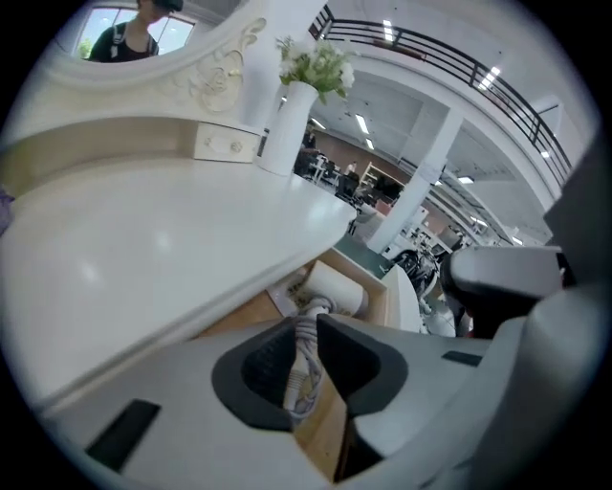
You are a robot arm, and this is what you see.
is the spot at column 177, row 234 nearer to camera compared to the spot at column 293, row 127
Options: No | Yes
Yes
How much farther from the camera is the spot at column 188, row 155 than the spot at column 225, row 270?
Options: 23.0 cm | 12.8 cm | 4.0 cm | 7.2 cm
12.8 cm
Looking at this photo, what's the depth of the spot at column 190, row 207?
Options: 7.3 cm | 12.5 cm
12.5 cm
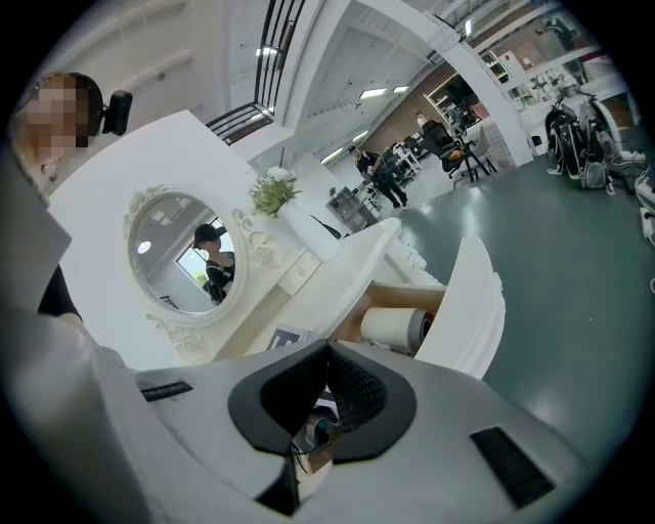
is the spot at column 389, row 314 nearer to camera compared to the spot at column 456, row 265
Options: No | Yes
No
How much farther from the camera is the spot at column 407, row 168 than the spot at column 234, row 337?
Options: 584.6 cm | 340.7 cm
340.7 cm
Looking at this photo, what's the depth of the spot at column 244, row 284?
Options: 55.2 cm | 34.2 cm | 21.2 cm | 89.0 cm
55.2 cm
